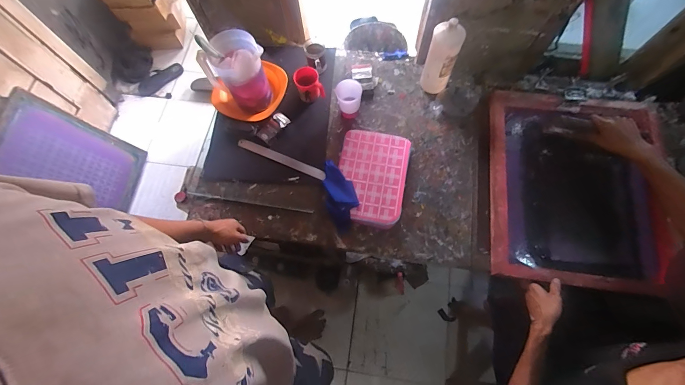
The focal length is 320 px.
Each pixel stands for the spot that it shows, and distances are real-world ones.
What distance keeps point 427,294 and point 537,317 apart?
796mm

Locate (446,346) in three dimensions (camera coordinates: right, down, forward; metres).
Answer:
(0.463, 0.690, 1.437)

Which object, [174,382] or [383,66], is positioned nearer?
[174,382]

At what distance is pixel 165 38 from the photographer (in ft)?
7.005

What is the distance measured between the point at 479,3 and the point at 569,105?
1.380ft

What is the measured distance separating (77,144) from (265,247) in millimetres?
1192

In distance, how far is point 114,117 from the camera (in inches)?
79.14

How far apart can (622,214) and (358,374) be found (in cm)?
112.7

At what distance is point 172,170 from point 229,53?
1.109 m

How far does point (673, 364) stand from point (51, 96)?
235.8cm

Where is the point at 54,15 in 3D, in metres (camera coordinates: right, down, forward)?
(-1.518, -0.935, 1.699)

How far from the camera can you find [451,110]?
1.023m

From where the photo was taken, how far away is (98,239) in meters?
0.248

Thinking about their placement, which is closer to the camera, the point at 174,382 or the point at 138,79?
the point at 174,382

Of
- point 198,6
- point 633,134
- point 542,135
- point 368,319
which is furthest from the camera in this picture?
point 368,319

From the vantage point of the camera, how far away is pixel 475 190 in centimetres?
94.9

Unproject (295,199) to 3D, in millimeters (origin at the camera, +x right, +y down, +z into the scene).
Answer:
(-140, 21, 950)

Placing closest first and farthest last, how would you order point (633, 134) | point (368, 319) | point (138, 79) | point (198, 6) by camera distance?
point (633, 134) < point (198, 6) < point (368, 319) < point (138, 79)

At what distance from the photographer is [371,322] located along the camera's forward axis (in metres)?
1.446

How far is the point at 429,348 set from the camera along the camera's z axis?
1.449 meters

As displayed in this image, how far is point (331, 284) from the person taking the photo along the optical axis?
1447 mm

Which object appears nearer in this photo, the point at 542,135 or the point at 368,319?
the point at 542,135

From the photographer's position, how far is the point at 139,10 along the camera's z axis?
192.6 cm
